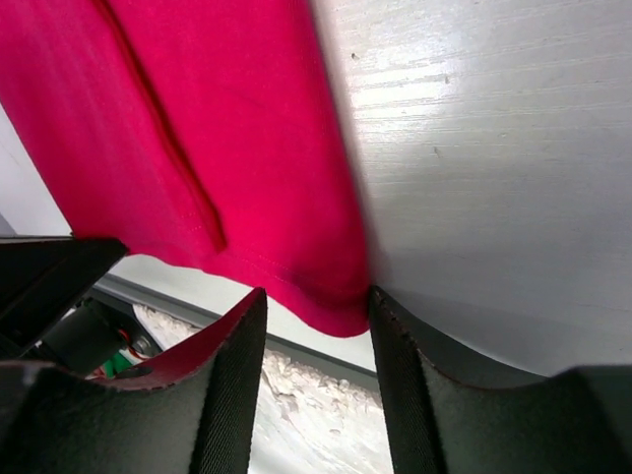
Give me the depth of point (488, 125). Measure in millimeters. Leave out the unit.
87

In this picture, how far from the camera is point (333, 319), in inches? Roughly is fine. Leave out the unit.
6

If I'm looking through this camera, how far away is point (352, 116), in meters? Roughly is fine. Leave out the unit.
0.11

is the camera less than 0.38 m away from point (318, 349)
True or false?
True

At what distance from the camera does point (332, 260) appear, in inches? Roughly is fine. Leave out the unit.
6

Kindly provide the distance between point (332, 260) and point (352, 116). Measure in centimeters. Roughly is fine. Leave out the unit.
5

